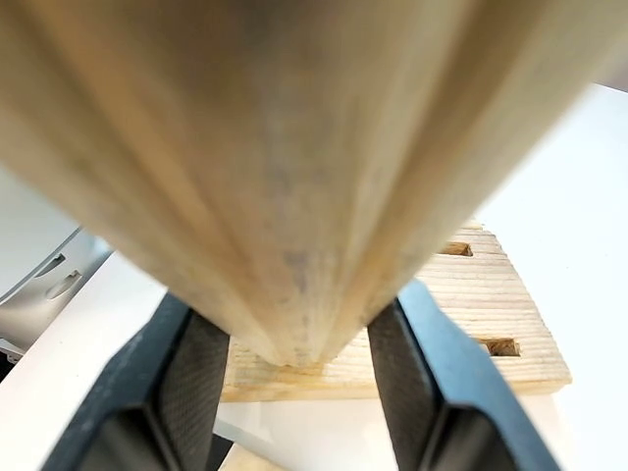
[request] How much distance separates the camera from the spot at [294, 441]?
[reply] roughly 15.8cm
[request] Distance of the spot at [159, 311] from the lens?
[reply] roughly 7.0cm
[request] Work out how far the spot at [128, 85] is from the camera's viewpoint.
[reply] roughly 4.1cm
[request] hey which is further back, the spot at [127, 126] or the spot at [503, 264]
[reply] the spot at [503, 264]
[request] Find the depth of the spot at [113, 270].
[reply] roughly 22.9cm
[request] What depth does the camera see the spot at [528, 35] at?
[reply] roughly 4.0cm
